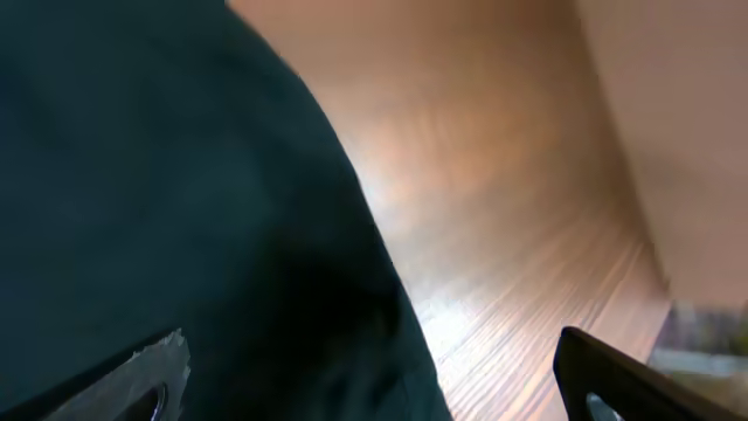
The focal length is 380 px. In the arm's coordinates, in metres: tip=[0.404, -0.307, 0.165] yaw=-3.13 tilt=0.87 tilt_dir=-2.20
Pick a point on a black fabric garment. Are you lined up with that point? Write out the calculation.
Black fabric garment: at (188, 222)
Going straight down, the gripper lands at: (212, 310)
Offset right in the picture ≈ -0.019 m
Offset up in the picture ≈ 0.052 m
Picture right, in the arm's axes = (cos(yaw), sin(yaw)) = (cos(-3.13), sin(-3.13)) = (-1.000, -0.012)
Picture up, in the arm's axes = (-sin(yaw), cos(yaw)) = (0.012, -1.000)
Move = offset right × picture right + offset up × picture up = -0.019 × (-1.000, -0.012) + 0.052 × (0.012, -1.000) = (0.020, -0.052) m
Goal = tip + move = (0.404, -0.307) + (0.020, -0.052) = (0.424, -0.359) m
Distance to move = √(0.020² + (-0.052)²) = 0.056 m
Lined up (within 0.02 m)? 0.056 ≥ 0.02, so no
